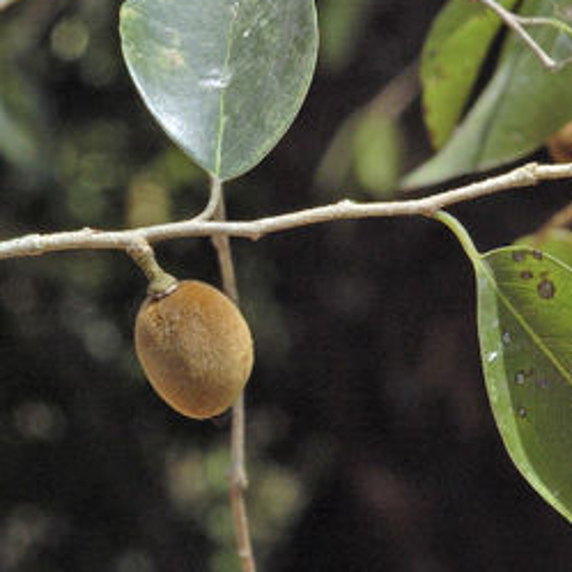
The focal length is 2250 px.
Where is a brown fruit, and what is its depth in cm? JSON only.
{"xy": [194, 348], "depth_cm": 41.9}
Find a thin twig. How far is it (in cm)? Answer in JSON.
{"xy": [276, 221], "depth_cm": 39.0}
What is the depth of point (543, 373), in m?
0.429
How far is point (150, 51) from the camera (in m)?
0.443
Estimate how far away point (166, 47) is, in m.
0.446
